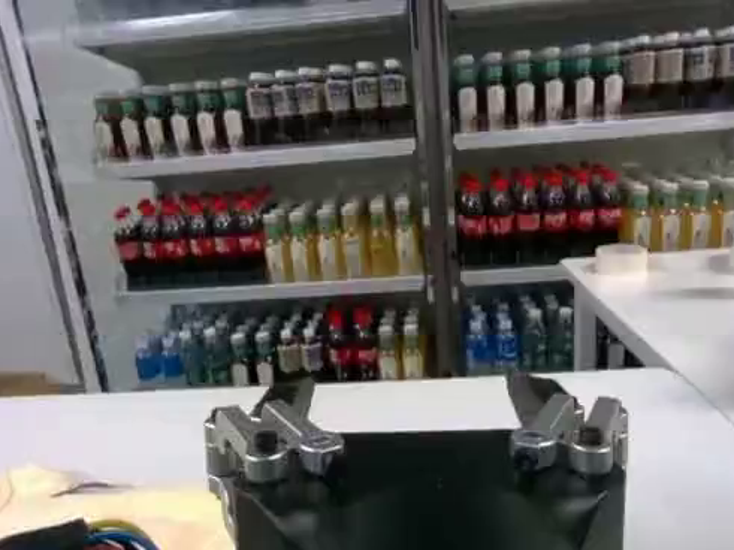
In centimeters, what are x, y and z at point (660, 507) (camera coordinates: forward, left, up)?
(35.9, -22.5, -17.8)

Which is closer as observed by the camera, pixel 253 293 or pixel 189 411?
pixel 189 411

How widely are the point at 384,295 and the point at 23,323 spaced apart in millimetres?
1713

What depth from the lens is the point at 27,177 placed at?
6.821 ft

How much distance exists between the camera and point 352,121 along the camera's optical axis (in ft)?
4.413

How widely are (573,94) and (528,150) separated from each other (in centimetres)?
25.2

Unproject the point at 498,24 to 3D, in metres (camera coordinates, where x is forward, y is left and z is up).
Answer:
(1.405, -0.379, 0.718)

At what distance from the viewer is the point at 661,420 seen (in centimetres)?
46.6

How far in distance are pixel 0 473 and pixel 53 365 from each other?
6.781 ft

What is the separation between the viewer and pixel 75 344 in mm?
2216

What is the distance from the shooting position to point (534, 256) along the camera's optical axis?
130.6 cm

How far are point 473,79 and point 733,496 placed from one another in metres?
1.130

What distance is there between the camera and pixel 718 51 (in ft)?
3.823

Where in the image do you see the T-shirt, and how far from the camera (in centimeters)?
(5,501), 44.6 centimeters

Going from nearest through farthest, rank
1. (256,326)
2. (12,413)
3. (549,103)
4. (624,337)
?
(12,413) → (624,337) → (549,103) → (256,326)

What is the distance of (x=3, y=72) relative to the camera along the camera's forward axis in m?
2.002

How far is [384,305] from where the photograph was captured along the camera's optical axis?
1550 mm

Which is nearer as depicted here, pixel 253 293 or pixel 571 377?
pixel 571 377
